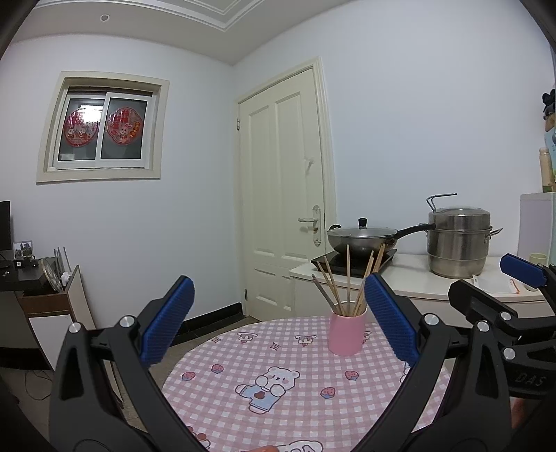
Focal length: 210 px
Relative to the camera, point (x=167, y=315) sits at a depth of 8.1 centimetres.
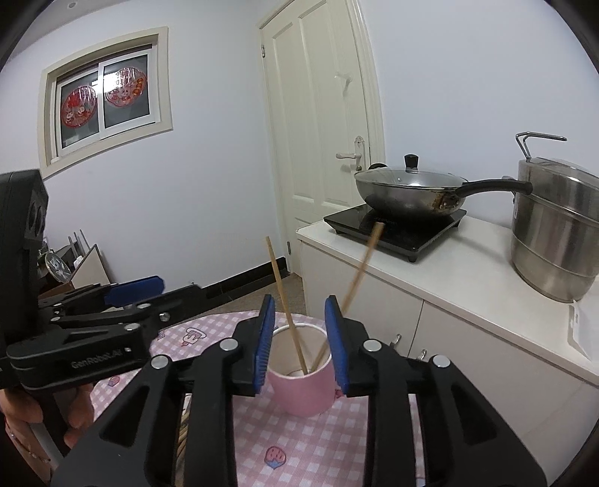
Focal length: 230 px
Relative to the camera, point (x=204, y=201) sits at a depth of 148.5 centimetres.
